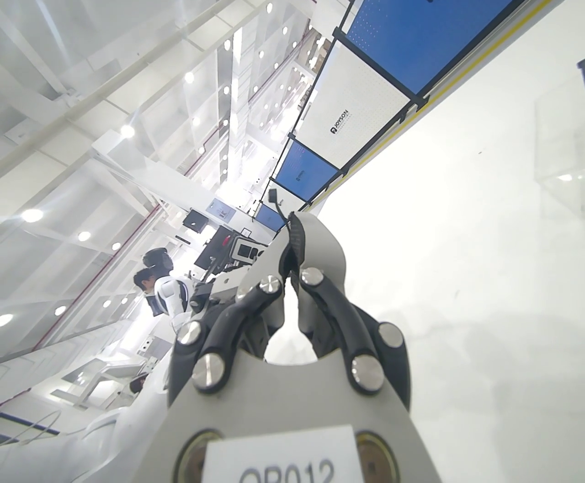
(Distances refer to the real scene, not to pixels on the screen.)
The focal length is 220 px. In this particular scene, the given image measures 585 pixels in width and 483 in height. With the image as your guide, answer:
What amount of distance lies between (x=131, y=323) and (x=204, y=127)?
7.754 meters

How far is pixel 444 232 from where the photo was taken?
0.745 ft

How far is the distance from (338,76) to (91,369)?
10791mm

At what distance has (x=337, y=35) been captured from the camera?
1.910m

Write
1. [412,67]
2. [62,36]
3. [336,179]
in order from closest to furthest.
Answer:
[412,67] → [336,179] → [62,36]

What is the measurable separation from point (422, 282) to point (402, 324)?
48 millimetres

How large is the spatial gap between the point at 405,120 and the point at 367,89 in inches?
20.94

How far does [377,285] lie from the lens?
274mm

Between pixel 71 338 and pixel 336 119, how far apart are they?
993.7 cm

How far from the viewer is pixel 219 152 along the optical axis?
767.4cm

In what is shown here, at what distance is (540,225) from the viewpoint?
15.2cm

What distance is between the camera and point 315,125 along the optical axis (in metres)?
2.812

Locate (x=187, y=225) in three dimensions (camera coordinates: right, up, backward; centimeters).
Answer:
(-302.4, 14.3, -567.9)

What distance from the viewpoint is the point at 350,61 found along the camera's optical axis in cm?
203.4

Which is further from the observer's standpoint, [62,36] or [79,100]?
[79,100]

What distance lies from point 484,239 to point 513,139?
0.123 metres

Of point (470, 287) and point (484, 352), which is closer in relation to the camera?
point (484, 352)

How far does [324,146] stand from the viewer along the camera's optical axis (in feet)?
9.960

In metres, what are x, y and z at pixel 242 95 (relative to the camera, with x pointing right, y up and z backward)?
(-1.882, 4.750, -7.153)

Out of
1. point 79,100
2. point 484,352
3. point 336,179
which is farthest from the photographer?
point 79,100

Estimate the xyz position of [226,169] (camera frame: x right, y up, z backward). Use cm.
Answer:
(-259.6, 233.3, -770.8)

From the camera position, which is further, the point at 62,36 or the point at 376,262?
the point at 62,36

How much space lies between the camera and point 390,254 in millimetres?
288
